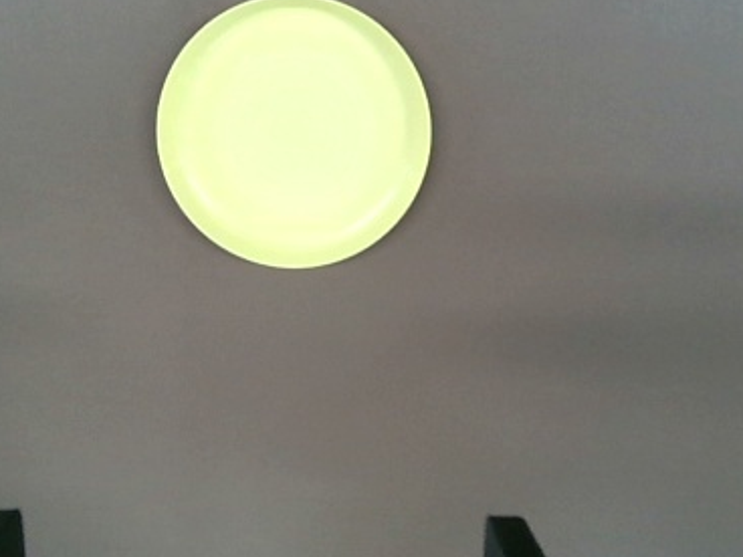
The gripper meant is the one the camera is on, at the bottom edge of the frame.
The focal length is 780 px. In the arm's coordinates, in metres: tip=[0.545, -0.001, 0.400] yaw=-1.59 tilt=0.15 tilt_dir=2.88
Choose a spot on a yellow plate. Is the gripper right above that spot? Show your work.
Yellow plate: at (293, 116)
Spot straight below the gripper: (312, 191)
Error right in the image ≈ -0.012 m
Error up in the image ≈ 0.052 m
Image right, in the arm's axes = (cos(yaw), sin(yaw)) = (cos(-1.59), sin(-1.59)) = (-0.019, -1.000)
Image up, in the arm's axes = (-sin(yaw), cos(yaw)) = (1.000, -0.019)
Move = error right × image right + error up × image up = -0.012 × (-0.019, -1.000) + 0.052 × (1.000, -0.019) = (0.052, 0.011) m
New position = tip + move = (0.545, -0.001) + (0.052, 0.011) = (0.597, 0.010) m
Distance to move = √(0.052² + 0.011²) = 0.053 m
Lined up (within 0.02 m)? 0.053 ≥ 0.02, so no
